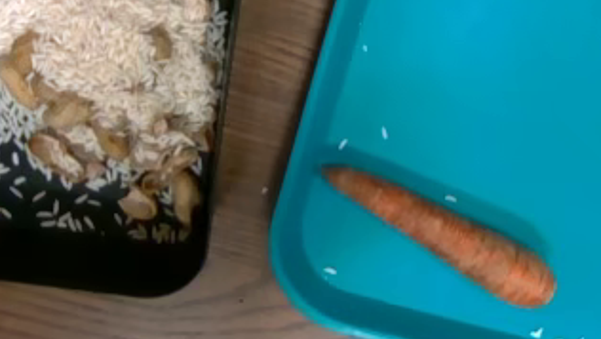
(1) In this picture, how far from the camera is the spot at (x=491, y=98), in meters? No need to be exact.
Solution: 0.28 m
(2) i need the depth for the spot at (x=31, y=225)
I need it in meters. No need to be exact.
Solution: 0.30 m
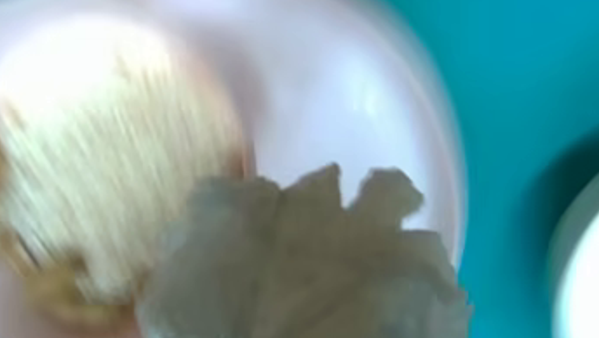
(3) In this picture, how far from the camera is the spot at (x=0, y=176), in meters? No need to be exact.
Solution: 0.19 m
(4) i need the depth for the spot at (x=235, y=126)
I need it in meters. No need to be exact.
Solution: 0.20 m
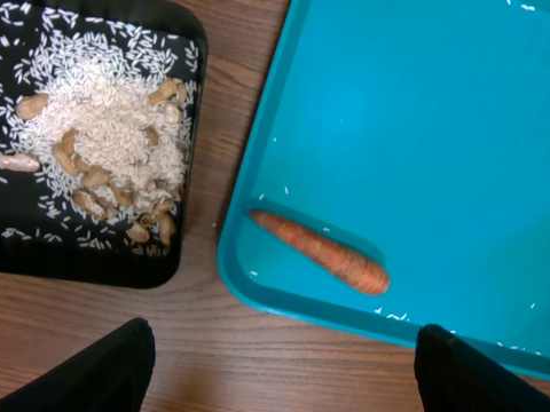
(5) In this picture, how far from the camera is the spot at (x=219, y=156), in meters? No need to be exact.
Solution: 0.28 m
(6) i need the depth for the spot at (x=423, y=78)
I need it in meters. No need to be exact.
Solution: 0.28 m
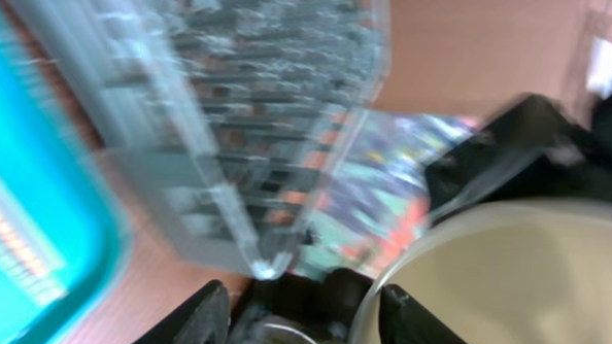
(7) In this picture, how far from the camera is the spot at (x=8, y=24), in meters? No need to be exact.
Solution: 0.20 m
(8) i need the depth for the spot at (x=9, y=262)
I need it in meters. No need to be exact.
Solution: 0.21 m
